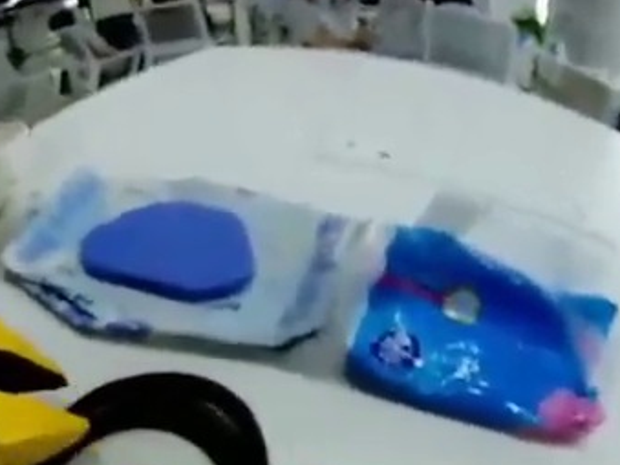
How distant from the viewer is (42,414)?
89mm

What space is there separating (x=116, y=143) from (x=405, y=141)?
11.85 inches

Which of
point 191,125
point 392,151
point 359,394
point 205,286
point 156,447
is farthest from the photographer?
point 191,125

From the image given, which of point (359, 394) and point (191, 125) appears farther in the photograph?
point (191, 125)

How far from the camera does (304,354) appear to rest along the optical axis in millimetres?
171

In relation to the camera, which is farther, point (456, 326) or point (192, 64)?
point (192, 64)

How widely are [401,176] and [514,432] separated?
223mm

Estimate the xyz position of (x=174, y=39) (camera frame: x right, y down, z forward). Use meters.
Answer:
(-0.779, -1.284, 2.184)

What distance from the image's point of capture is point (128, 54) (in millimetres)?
2267

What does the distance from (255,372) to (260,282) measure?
0.158ft

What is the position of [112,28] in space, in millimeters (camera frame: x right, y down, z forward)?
(-1324, -1599, 2336)

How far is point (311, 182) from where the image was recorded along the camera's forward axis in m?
0.301

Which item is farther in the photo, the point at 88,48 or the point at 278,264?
the point at 88,48

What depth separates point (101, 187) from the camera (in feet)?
0.854

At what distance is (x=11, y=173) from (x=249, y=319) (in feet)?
0.616

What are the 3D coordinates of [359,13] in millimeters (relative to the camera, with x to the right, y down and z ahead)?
(481, -1776, 2786)

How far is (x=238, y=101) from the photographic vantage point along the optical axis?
0.482 metres

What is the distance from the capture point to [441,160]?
35.7cm

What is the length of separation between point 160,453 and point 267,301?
85mm

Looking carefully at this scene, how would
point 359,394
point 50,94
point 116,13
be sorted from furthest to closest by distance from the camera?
point 116,13, point 50,94, point 359,394

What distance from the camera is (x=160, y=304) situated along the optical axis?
18.1 cm

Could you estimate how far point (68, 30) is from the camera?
2074mm

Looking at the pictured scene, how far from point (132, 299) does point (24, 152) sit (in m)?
0.137
